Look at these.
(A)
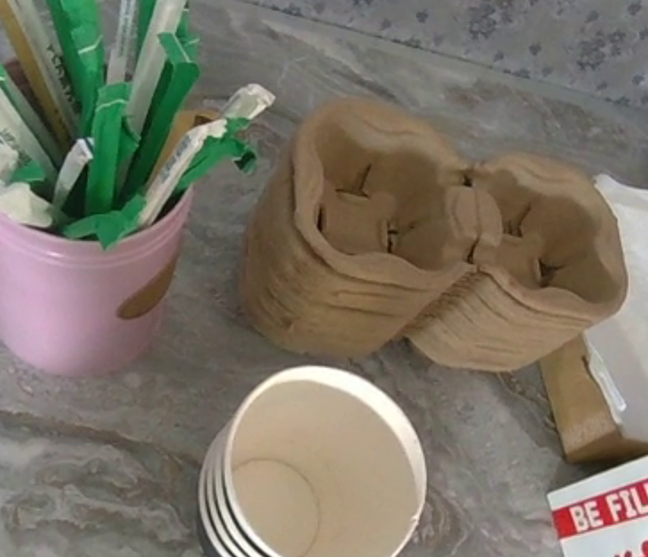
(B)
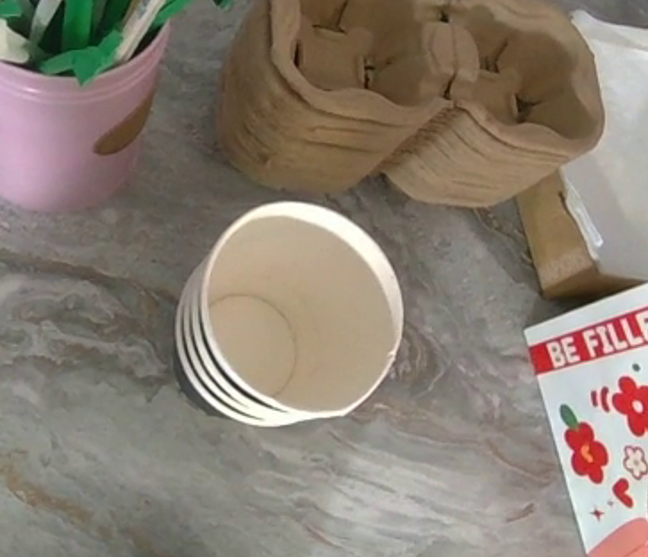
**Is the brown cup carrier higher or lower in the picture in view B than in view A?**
Higher.

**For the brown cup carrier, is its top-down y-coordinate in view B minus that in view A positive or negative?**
Negative.

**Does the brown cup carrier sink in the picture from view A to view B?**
No.

